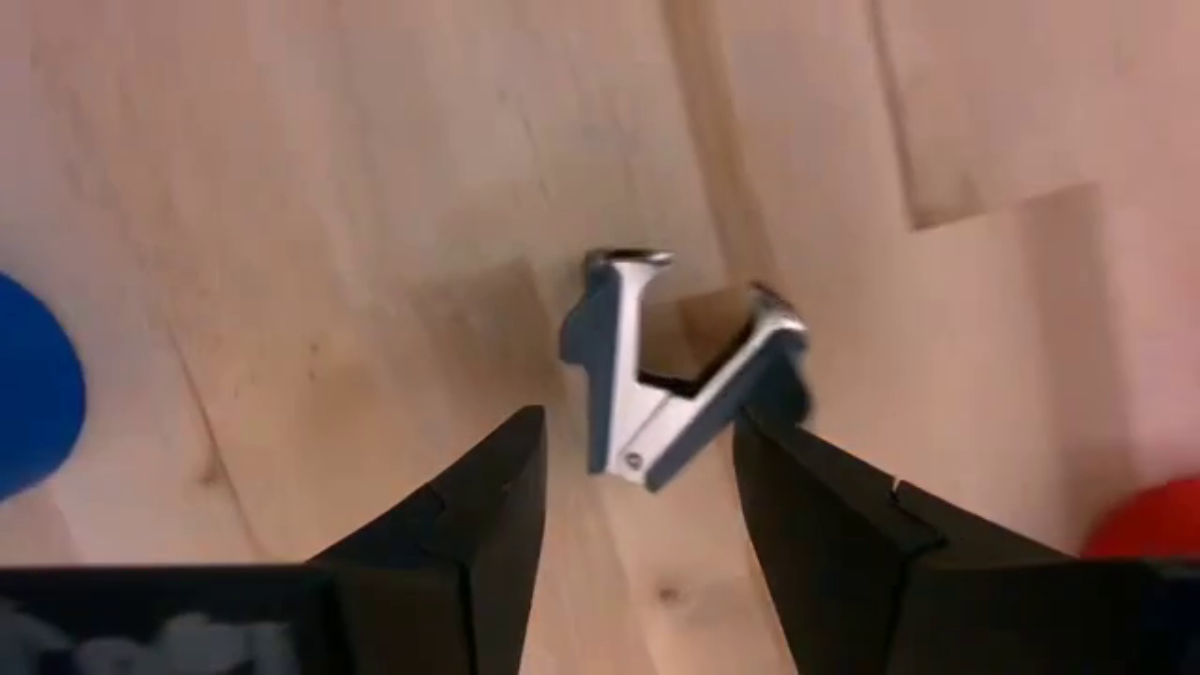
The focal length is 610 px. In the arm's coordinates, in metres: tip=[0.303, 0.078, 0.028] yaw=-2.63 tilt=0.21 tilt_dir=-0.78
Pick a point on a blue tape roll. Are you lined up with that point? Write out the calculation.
Blue tape roll: pixel (44, 400)
Going straight down, the gripper lands at: (652, 410)
Gap right in the picture ≈ -0.140 m
Gap up in the picture ≈ 0.000 m
Picture right, in the arm's axes = (cos(yaw), sin(yaw)) = (cos(-2.63), sin(-2.63)) = (-0.872, -0.490)
Picture up, in the arm's axes = (-sin(yaw), cos(yaw)) = (0.490, -0.872)
Move = gap right × picture right + gap up × picture up = -0.140 × (-0.872, -0.490) + 0.000 × (0.490, -0.872) = (0.122, 0.069) m
Goal = tip + move = (0.303, 0.078) + (0.122, 0.069) = (0.425, 0.147) m
Distance to move = √(0.122² + 0.069²) = 0.140 m
Lined up (within 0.02 m)? 0.140 ≥ 0.02, so no
